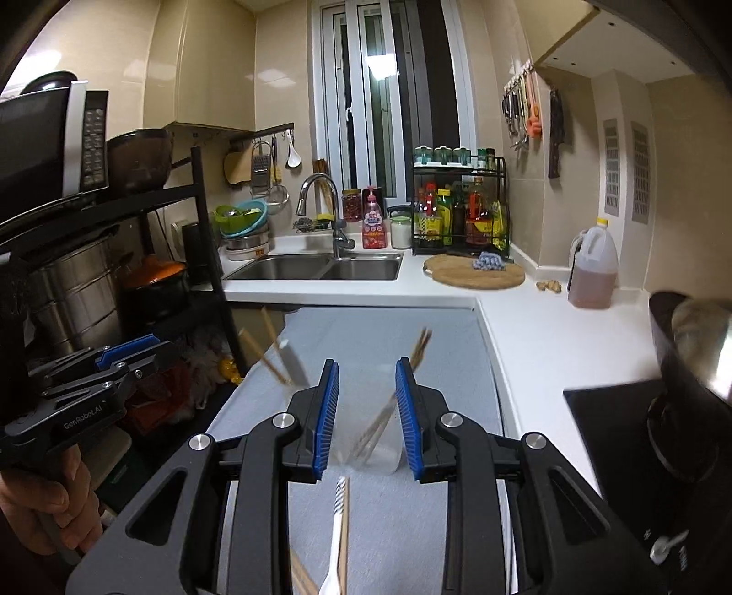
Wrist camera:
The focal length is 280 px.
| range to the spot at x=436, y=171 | 40.2 in |
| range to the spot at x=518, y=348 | 19.2 in |
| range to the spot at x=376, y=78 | 42.2 in |
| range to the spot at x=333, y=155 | 51.4 in |
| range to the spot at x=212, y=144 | 44.2 in |
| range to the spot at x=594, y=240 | 21.4 in |
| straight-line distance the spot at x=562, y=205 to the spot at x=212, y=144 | 60.6 in |
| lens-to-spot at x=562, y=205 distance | 25.8 in |
